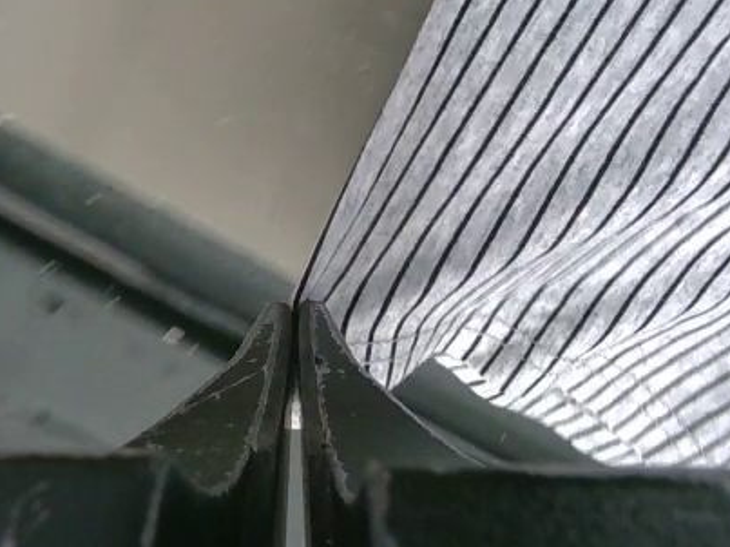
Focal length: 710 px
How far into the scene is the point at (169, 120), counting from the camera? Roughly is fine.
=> 181 millimetres
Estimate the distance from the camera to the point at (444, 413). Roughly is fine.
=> 222 millimetres
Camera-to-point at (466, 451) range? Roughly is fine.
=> 225 millimetres
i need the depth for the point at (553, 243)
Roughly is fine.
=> 178 millimetres
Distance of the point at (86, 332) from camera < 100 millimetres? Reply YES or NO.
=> NO
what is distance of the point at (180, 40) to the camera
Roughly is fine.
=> 169 millimetres
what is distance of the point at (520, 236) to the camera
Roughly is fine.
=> 177 millimetres
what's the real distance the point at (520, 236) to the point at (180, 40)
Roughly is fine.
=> 97 millimetres
